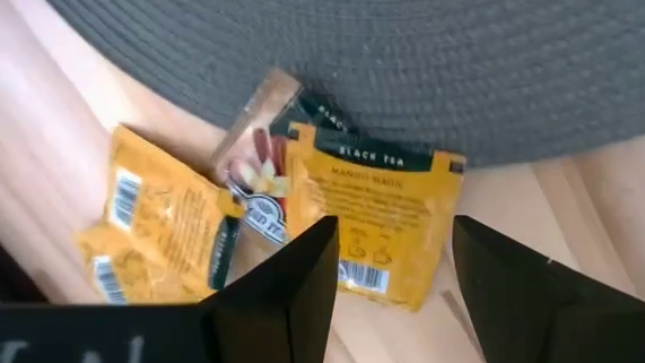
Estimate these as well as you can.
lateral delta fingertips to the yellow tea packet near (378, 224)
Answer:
left: 0.2 inches
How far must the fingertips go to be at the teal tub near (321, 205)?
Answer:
no teal tub visible
